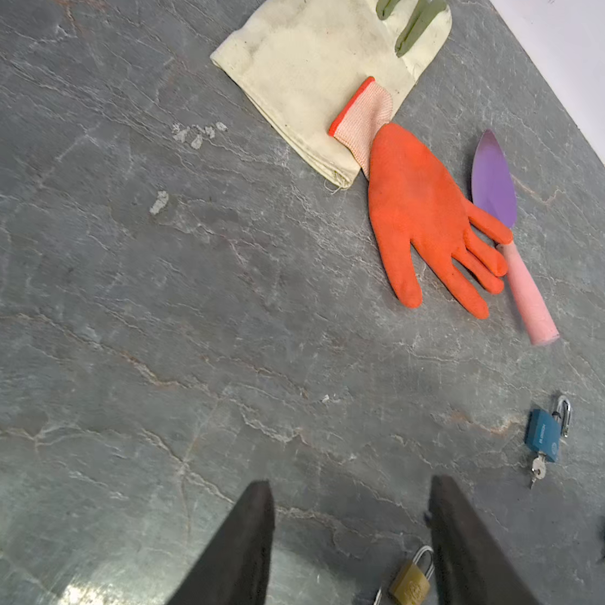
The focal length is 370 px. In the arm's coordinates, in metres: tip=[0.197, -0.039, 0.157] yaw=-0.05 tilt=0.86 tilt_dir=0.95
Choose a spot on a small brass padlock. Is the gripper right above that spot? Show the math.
Small brass padlock: at (410, 586)
Going straight down, the gripper lands at: (207, 436)
Error right in the picture ≈ 0.141 m
Error up in the picture ≈ -0.101 m
Picture right, in the arm's axes = (cos(yaw), sin(yaw)) = (cos(-0.05), sin(-0.05)) = (0.999, -0.050)
Picture up, in the arm's axes = (-sin(yaw), cos(yaw)) = (0.050, 0.999)
Move = error right × picture right + error up × picture up = 0.141 × (0.999, -0.050) + (-0.101) × (0.050, 0.999) = (0.136, -0.108) m
Goal = tip + move = (0.197, -0.039) + (0.136, -0.108) = (0.333, -0.147) m
Length of the move = √(0.136² + (-0.108)²) = 0.174 m
Lined up (within 0.02 m)? 0.174 ≥ 0.02, so no
